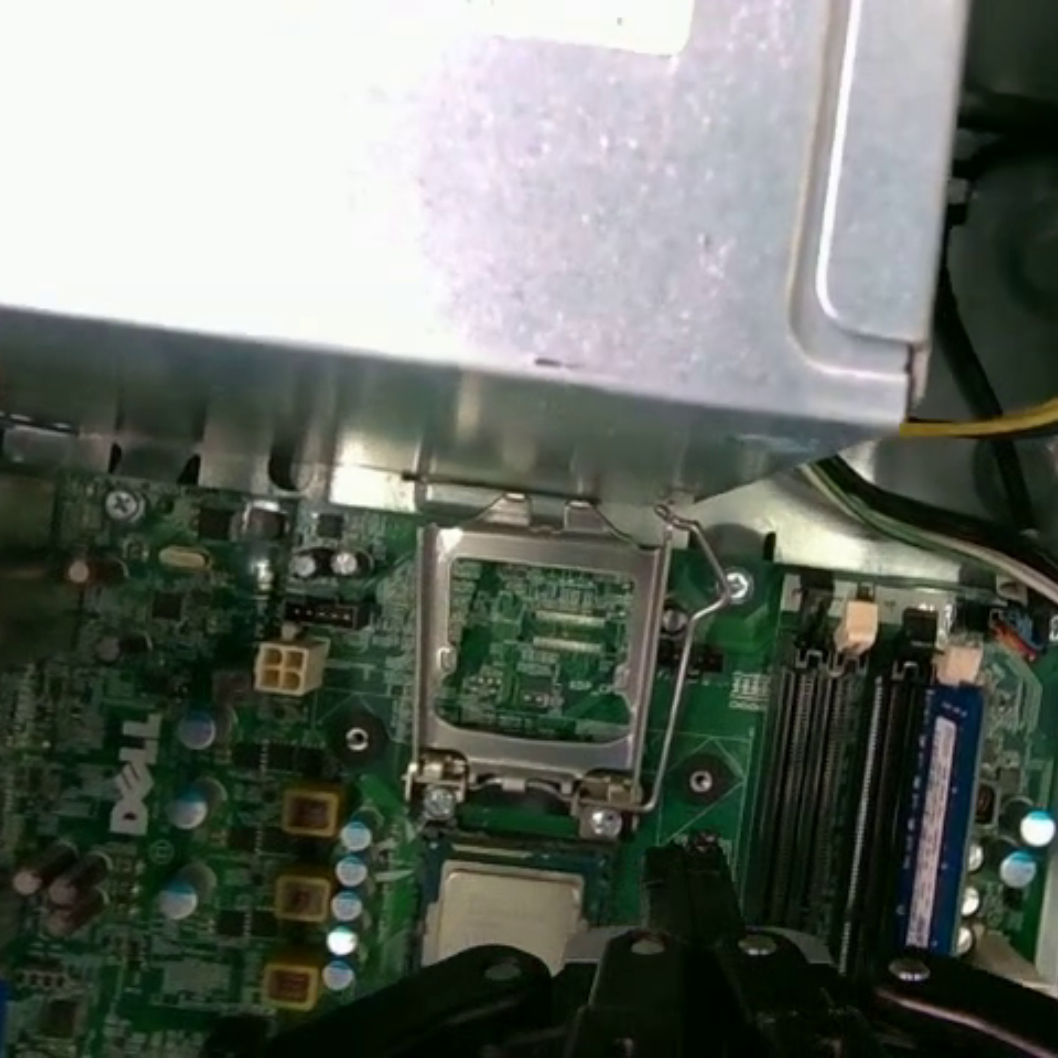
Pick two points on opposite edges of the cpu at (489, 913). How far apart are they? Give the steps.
True size ≈ 3.3 cm
Edges: (429, 910), (583, 920)
Size in the image = √((583 - 429)² + (920 - 910)²) = 154 px
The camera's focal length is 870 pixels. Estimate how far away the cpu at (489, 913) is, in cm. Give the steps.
Depth = focal length · true size / size in the image = 870 · 3.3 / 154 = 18.6 cm
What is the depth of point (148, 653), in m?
0.187
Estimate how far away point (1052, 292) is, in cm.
20.7
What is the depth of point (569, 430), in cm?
7.4
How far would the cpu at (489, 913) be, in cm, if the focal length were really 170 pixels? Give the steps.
Depth = focal length · true size / size in the image = 170 · 3.3 / 154 = 3.6 cm
